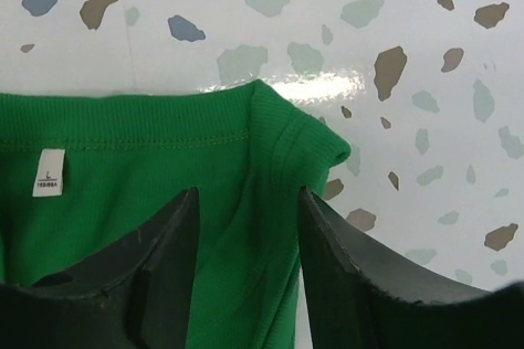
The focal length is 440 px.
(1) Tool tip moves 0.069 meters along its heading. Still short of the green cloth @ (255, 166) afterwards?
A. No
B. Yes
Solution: A
